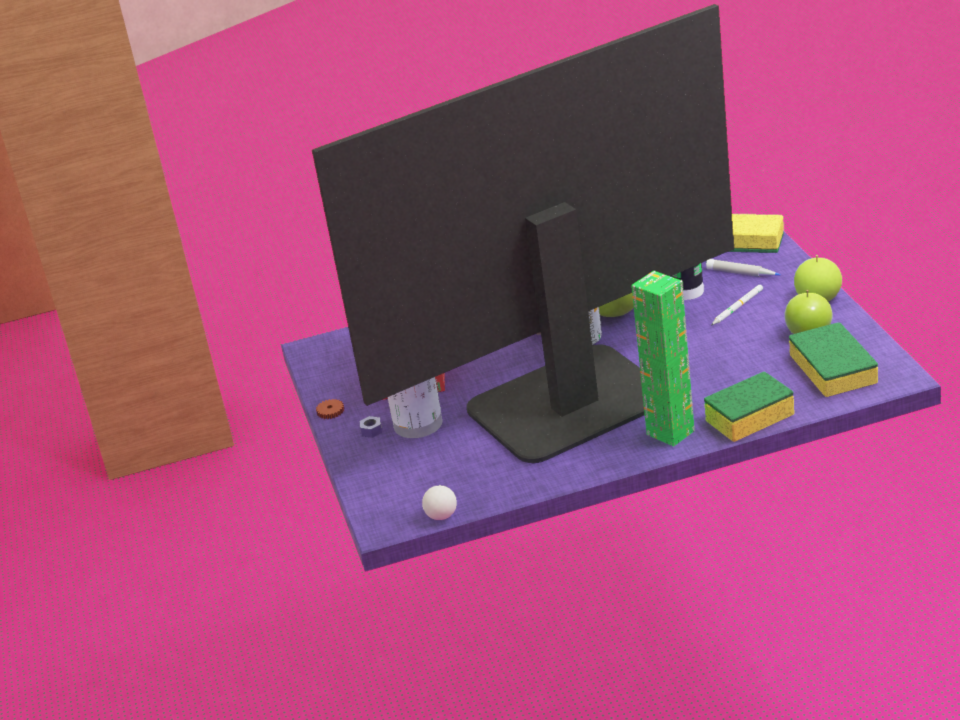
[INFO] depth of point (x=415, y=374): 2.02 meters
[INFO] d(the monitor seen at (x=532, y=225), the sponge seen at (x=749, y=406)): 0.34 meters
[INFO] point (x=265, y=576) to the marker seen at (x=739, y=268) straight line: 1.26 meters
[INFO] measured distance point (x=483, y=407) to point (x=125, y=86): 1.31 meters
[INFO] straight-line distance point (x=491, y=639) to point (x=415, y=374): 1.08 meters
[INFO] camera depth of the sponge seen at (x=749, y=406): 2.05 meters
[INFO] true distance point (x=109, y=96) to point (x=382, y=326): 1.39 meters
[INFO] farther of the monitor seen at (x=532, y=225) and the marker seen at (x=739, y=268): the marker
